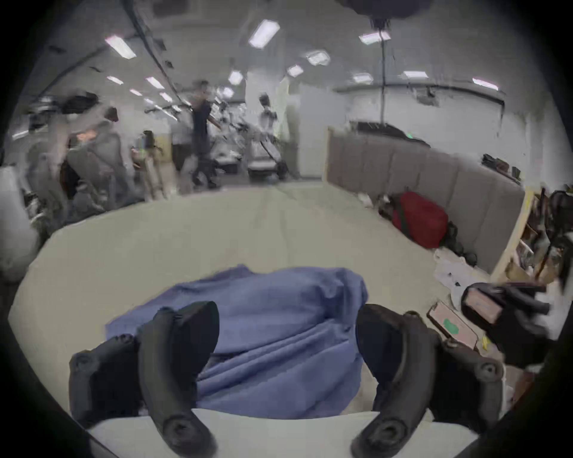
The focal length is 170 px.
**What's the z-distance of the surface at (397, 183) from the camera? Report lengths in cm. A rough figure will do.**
67 centimeters

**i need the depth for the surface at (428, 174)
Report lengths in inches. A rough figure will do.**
21 inches

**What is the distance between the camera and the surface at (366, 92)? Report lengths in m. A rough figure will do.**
4.77 meters

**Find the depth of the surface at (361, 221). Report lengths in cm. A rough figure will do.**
64 centimeters

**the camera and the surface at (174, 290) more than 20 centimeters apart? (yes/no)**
yes

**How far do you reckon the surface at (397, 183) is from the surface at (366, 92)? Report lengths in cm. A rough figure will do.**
715 centimeters

